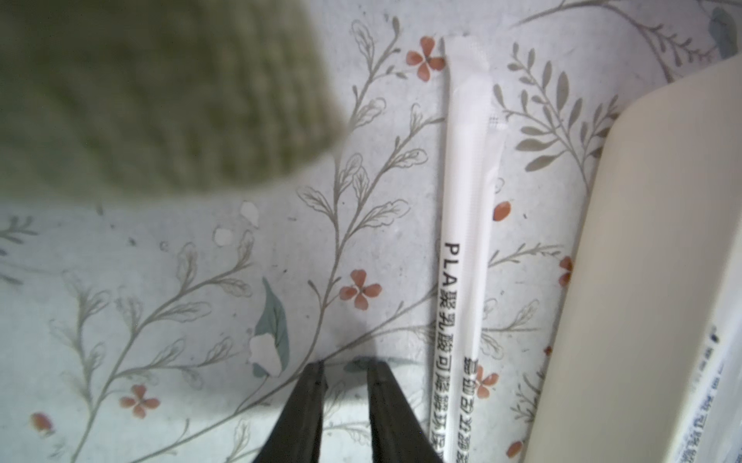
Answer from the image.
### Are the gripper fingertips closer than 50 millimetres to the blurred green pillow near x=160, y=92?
No

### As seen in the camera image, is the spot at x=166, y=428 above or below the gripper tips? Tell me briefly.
In the camera image, the spot at x=166, y=428 is below the gripper tips.

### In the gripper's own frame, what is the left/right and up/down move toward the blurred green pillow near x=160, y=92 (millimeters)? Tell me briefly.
Shift 54 millimetres to the left and 87 millimetres up.

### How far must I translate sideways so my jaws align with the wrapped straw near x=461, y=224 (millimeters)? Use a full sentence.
The horizontal offset in the image from the tool tip to the wrapped straw near x=461, y=224 is 37 millimetres to the right.

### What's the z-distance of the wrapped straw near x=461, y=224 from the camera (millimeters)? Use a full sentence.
Measured from the camera, the wrapped straw near x=461, y=224 is 89 millimetres away.

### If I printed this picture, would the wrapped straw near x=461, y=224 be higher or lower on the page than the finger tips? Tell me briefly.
In the picture, the wrapped straw near x=461, y=224 appears higher than the finger tips.

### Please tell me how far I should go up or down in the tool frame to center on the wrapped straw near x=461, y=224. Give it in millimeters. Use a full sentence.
According to the wrist camera, the wrapped straw near x=461, y=224 sits relative to the claw's center line at 49 millimetres up.

